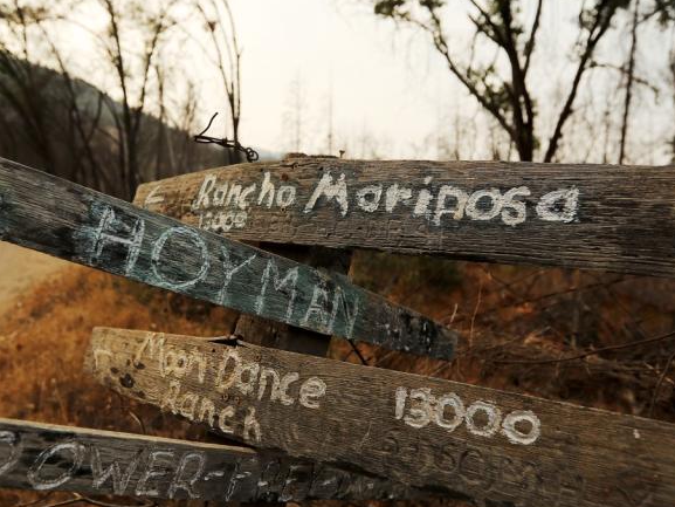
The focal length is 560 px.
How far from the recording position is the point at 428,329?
7.76 ft

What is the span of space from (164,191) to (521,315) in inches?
199

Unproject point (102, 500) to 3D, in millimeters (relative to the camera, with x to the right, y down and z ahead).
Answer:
(-1635, 1716, 3716)

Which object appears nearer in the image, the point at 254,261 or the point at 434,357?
the point at 254,261

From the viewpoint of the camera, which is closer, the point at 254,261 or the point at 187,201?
the point at 254,261

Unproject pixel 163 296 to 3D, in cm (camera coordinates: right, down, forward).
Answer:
(-223, 55, 693)

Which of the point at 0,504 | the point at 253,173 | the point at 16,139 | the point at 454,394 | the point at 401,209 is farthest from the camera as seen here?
the point at 16,139

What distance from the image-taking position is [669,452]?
113cm

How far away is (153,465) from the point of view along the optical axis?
1524mm

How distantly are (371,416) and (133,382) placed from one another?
1.18 meters

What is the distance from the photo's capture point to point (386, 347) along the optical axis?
2097mm

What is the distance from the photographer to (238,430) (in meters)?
1.73

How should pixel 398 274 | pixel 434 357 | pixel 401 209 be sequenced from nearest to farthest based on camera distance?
pixel 401 209, pixel 434 357, pixel 398 274

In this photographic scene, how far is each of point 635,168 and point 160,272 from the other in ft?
3.72

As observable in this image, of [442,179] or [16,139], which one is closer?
[442,179]

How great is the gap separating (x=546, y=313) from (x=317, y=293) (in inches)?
223

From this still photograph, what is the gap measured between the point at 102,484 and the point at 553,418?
114 cm

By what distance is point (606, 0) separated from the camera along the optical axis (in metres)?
9.35

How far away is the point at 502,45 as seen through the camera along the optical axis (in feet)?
31.9

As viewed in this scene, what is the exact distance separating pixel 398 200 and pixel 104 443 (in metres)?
1.05

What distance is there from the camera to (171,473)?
156 cm

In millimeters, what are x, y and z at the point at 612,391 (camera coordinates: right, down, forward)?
(2966, 1511, 6435)

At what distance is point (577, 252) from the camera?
4.43 ft
